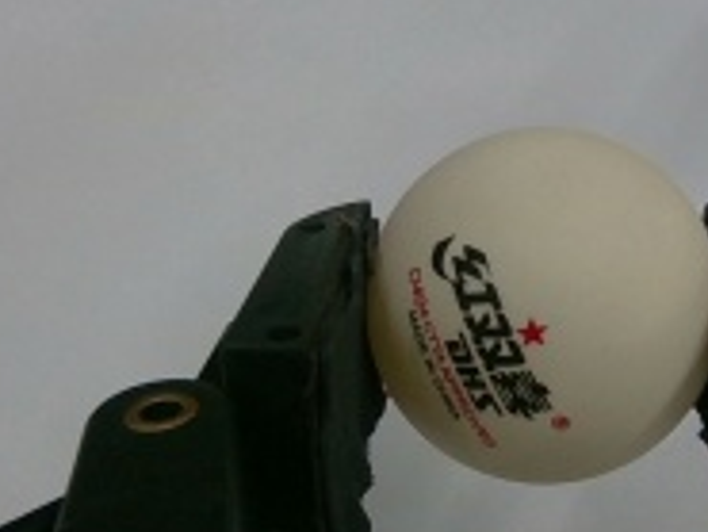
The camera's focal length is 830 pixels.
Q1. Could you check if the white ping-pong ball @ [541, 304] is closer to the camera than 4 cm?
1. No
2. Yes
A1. 1

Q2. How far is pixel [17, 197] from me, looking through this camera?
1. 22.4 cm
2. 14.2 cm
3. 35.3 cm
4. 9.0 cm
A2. 1

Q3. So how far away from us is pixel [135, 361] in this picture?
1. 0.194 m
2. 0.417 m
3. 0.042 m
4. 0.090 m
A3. 1

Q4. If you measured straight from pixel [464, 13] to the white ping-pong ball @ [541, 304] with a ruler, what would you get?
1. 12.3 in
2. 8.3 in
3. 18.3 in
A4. 2

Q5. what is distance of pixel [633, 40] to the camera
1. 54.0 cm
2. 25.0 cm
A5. 2

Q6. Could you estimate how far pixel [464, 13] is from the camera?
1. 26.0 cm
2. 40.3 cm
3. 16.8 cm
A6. 1

